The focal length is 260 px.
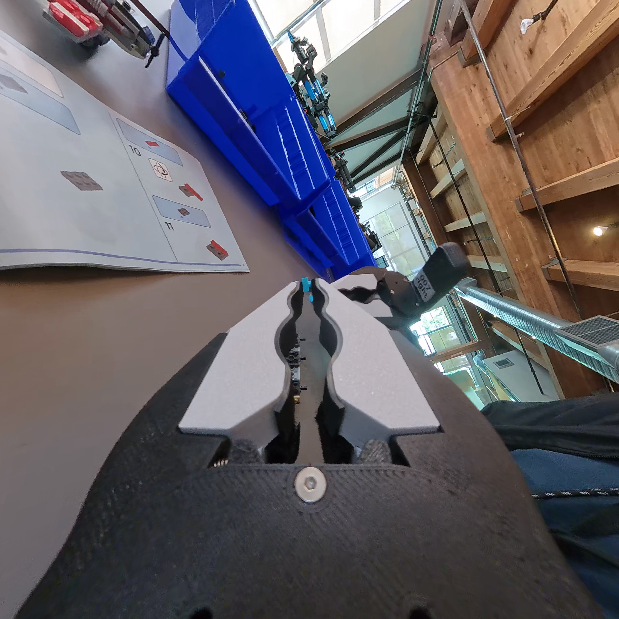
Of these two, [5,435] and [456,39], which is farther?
[456,39]

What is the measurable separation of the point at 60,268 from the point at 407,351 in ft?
0.496

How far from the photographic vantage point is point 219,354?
0.086 meters

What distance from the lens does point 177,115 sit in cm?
27.2

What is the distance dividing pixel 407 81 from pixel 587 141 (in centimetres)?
311.3

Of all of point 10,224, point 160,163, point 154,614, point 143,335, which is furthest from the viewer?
point 160,163

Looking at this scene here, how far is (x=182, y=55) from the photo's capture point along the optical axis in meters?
0.271

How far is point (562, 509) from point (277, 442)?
0.269m

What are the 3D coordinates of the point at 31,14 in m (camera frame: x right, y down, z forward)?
(-0.169, -0.179, 0.158)

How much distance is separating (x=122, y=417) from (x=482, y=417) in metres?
0.137

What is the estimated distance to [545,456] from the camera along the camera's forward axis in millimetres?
288

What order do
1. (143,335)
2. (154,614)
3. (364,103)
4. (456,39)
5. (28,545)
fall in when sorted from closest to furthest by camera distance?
1. (154,614)
2. (28,545)
3. (143,335)
4. (456,39)
5. (364,103)

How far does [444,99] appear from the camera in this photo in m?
4.194

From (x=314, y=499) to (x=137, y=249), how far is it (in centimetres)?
16.3

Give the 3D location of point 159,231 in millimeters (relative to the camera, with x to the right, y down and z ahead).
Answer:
(-103, -53, 178)

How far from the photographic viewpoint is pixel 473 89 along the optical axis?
13.347ft

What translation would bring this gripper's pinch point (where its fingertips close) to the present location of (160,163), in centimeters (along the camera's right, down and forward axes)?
(-12.1, -10.2, 5.8)

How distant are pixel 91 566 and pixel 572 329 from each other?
14.372ft

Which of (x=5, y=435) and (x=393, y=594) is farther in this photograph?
(x=5, y=435)

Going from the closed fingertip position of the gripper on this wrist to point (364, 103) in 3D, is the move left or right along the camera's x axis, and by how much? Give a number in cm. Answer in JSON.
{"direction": "right", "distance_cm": 101.5}

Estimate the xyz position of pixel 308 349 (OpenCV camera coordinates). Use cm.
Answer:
(-0.1, 5.1, 32.9)

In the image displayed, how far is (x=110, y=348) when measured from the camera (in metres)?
0.122

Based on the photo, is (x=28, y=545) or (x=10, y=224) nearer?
(x=28, y=545)

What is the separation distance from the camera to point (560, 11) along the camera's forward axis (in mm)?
2647

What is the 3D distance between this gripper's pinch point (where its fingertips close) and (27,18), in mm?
231

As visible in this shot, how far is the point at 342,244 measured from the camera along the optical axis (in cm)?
60.4

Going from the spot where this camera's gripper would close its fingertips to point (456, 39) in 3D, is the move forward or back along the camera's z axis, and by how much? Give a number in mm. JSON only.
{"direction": "forward", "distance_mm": 3803}
